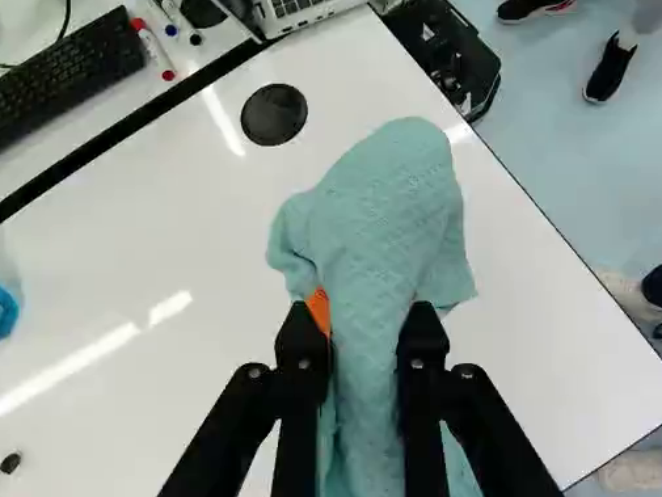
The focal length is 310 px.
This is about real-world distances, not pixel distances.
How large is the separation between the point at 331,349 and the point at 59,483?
0.460 meters

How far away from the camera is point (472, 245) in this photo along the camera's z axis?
0.326 metres

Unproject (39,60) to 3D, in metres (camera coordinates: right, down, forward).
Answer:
(-0.424, -0.274, 0.471)

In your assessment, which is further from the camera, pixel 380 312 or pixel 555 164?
pixel 555 164

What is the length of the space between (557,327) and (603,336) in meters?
0.043

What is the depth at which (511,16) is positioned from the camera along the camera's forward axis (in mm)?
1162

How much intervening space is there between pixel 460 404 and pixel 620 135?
4.666ft

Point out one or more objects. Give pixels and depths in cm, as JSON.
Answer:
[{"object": "white table", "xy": [568, 363], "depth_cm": 28.5}, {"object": "green towel", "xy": [387, 207], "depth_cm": 11.6}]

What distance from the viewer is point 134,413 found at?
37.2 cm

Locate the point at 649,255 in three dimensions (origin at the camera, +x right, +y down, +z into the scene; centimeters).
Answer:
(104.7, 2.3, 93.3)

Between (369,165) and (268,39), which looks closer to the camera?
(369,165)

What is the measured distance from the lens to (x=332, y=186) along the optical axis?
126 mm

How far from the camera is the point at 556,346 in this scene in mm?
291

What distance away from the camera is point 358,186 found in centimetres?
12.1

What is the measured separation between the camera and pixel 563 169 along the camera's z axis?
1043mm

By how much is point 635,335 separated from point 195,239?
1.585ft

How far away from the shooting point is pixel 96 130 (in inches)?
18.07

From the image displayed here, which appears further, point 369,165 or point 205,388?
point 205,388
